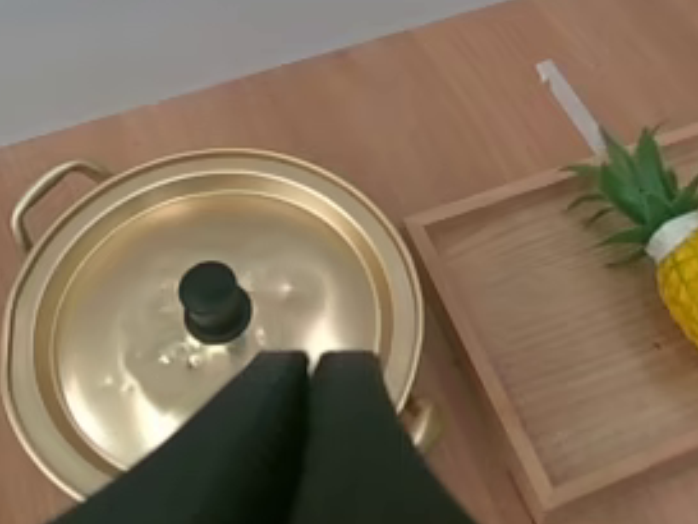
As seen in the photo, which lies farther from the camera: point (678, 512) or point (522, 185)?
Point (522, 185)
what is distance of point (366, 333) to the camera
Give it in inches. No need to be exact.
16 inches
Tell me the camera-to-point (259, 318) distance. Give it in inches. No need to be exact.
16 inches
